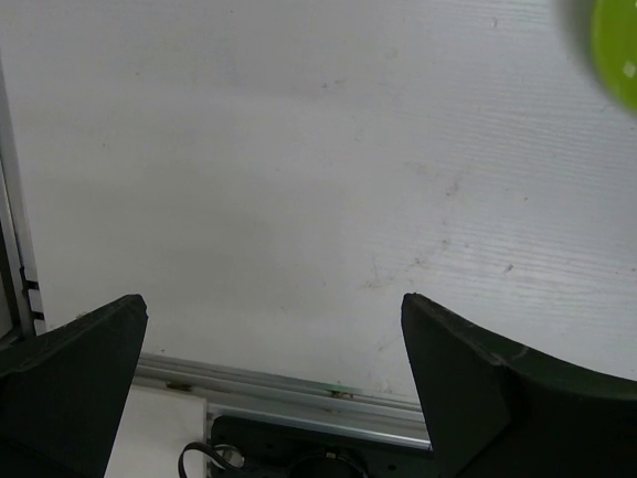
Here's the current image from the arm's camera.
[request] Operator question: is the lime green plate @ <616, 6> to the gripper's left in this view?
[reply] no
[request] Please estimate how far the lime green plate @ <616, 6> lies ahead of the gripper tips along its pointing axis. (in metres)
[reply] Something like 0.14 m.
